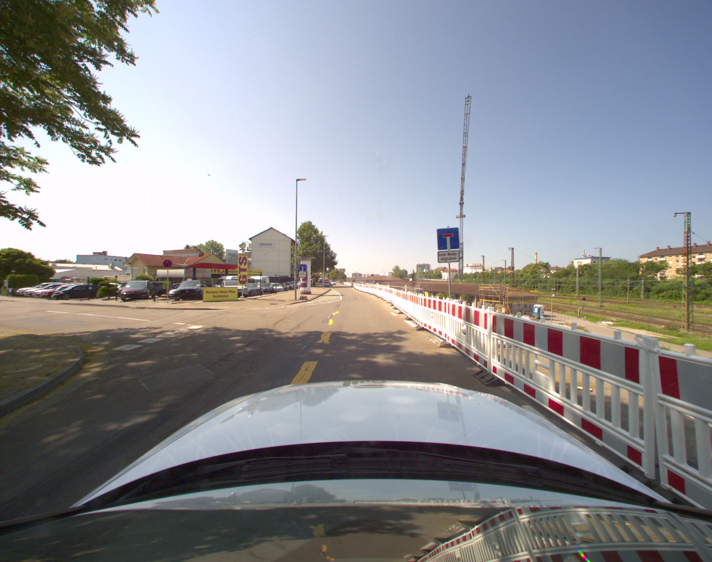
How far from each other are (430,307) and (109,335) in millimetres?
9410

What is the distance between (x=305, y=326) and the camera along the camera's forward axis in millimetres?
9128

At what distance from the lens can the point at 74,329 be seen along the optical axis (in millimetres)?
9202

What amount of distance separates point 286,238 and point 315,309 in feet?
191

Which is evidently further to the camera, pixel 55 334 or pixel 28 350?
pixel 55 334

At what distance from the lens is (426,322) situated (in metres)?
7.78

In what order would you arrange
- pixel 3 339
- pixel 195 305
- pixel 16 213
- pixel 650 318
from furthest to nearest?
pixel 650 318
pixel 195 305
pixel 16 213
pixel 3 339

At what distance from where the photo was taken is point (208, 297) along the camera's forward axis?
789 inches

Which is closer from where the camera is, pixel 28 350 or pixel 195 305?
pixel 28 350

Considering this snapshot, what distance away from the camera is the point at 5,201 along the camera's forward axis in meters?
7.65

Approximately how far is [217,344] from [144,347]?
5.32ft

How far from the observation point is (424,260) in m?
7.64

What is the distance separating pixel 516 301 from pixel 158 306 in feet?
166

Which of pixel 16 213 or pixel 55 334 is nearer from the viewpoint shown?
pixel 16 213

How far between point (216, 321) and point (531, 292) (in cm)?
5368

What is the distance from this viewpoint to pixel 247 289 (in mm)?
24218

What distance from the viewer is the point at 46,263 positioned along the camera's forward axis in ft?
131

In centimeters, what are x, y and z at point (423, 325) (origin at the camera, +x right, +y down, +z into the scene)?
(193, 140, 822)

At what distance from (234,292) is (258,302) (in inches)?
91.2

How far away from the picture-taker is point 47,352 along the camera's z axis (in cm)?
541

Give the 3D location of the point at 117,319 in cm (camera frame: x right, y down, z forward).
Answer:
(-1057, 172, 1156)

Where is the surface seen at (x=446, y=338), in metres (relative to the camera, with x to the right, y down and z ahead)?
(1.98, 1.35, 6.17)

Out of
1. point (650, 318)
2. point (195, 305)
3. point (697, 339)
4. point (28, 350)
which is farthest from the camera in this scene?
point (650, 318)
